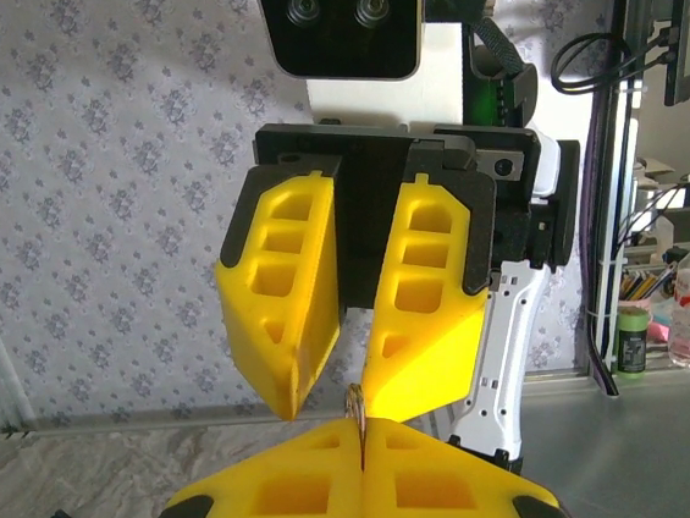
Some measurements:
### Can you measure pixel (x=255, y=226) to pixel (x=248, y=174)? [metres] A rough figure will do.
0.02 m

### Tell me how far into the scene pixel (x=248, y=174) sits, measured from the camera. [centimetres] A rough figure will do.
14 cm

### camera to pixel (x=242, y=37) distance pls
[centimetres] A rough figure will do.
64 cm

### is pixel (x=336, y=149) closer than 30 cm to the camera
yes

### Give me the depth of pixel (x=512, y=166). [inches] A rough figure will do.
6 in

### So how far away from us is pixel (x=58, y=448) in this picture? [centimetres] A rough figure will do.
76 cm

